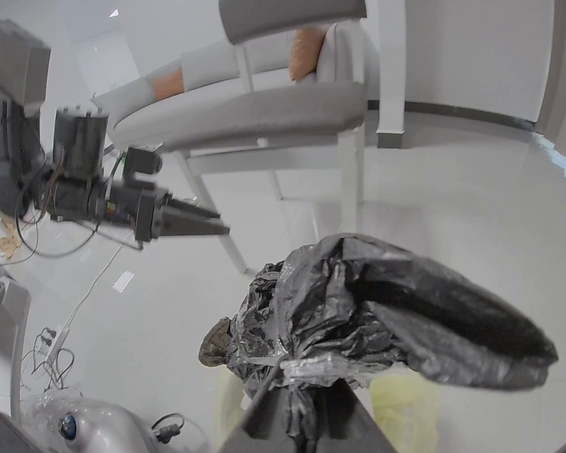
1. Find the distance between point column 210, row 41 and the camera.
1610 millimeters
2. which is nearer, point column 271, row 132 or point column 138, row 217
point column 138, row 217
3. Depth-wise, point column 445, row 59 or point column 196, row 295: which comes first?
point column 196, row 295
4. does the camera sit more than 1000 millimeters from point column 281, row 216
no
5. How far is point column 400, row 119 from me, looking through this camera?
970 millimeters
